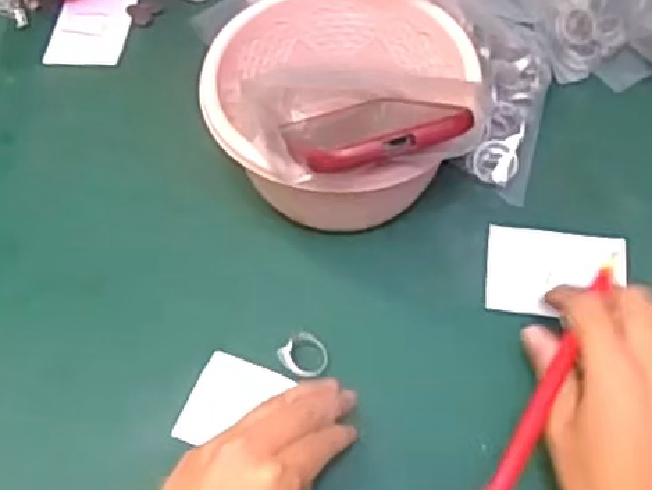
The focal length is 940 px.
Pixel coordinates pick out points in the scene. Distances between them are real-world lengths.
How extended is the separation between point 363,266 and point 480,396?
0.099 metres

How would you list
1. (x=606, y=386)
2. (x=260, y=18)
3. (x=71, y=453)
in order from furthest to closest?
(x=260, y=18) → (x=71, y=453) → (x=606, y=386)

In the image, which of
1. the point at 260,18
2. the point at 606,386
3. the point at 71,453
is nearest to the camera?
the point at 606,386

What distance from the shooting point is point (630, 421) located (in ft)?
1.377

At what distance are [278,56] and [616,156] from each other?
215mm

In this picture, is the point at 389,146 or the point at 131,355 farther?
the point at 131,355

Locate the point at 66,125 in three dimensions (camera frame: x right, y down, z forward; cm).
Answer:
(-17.3, -7.9, 61.6)

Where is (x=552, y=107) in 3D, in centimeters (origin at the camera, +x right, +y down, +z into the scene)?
(14.5, -8.8, 61.3)

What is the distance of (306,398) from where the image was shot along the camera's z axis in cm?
46.0

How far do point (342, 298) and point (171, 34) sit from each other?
0.250m

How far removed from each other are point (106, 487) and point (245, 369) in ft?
0.311

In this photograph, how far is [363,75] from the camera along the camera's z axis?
0.591m

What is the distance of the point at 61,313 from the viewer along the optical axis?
0.529 m

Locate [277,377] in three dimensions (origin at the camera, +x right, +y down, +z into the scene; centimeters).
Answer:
(-2.6, 7.1, 50.9)

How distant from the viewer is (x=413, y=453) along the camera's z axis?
48.7 centimetres

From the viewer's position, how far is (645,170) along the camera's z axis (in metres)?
0.581

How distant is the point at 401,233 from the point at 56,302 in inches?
8.05

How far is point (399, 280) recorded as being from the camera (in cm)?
54.3

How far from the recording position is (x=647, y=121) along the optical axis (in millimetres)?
602

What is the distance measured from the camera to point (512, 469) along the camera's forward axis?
1.428 feet

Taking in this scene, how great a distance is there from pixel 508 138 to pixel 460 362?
0.477ft

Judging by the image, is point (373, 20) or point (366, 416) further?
point (373, 20)

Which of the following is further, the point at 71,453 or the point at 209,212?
the point at 209,212
